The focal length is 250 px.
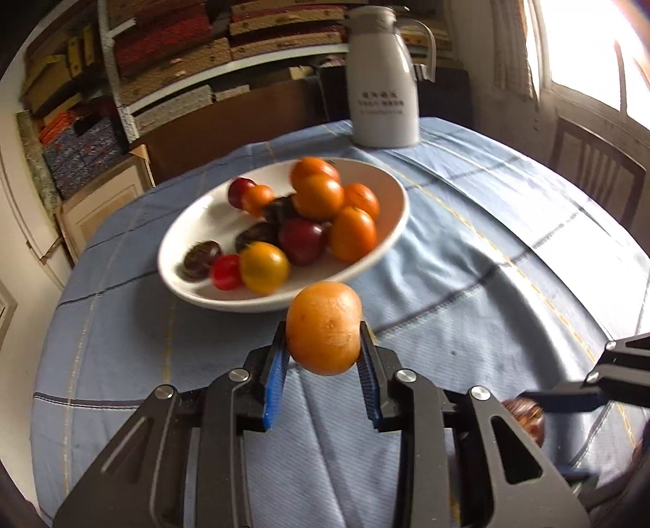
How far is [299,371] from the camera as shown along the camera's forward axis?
0.499ft

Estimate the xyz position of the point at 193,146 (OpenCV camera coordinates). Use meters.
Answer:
(-0.590, -0.556, 0.946)

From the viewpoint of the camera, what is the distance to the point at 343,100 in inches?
38.90

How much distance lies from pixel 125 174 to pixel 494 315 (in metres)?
1.314

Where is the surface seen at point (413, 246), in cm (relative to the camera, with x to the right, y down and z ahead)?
(8.5, -1.9, 21.9)

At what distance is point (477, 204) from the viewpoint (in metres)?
0.254

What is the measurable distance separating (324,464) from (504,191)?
370 millimetres

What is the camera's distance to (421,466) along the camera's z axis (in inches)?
1.60

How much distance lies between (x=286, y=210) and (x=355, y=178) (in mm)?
119

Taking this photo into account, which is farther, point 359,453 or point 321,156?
point 321,156

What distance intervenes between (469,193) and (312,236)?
0.228 metres

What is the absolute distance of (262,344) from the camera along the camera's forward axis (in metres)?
0.170

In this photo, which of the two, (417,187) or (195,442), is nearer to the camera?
(195,442)

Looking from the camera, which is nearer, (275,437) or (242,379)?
(242,379)

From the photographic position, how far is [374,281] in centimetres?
19.7

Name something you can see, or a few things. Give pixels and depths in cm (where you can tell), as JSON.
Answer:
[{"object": "bowl", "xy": [390, 191], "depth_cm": 23.8}, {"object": "wooden chair", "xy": [597, 171]}, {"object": "bright window", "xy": [589, 45]}, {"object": "white thermos jug", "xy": [384, 85], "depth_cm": 34.4}, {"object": "framed panel", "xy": [102, 203]}]

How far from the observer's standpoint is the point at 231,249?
247 millimetres

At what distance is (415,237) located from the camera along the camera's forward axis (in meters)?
0.228
